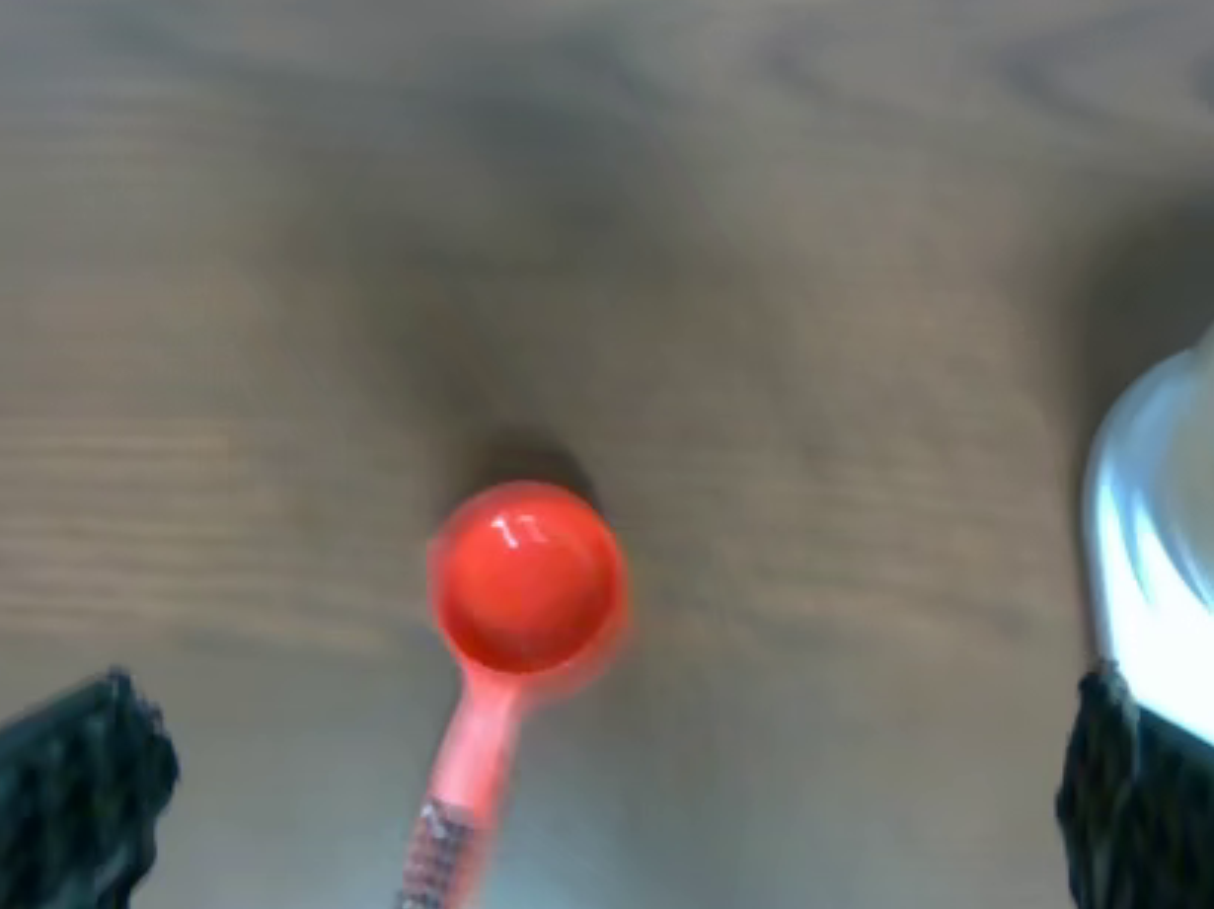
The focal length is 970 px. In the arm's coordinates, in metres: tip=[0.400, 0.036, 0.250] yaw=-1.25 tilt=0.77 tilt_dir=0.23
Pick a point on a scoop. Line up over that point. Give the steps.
Scoop: at (528, 555)
Spot straight below the gripper: (552, 723)
Error right in the picture ≈ -0.011 m
Error up in the picture ≈ 0.056 m
Picture right, in the arm's axes = (cos(yaw), sin(yaw)) = (cos(-1.25), sin(-1.25)) = (0.315, -0.949)
Picture up, in the arm's axes = (-sin(yaw), cos(yaw)) = (0.949, 0.315)
Move = error right × picture right + error up × picture up = -0.011 × (0.315, -0.949) + 0.056 × (0.949, 0.315) = (0.050, 0.028) m
New position = tip + move = (0.400, 0.036) + (0.050, 0.028) = (0.450, 0.064) m
Length of the move = √(0.050² + 0.028²) = 0.057 m
Lined up before moving (within 0.02 m)? 0.057 ≥ 0.02, so no
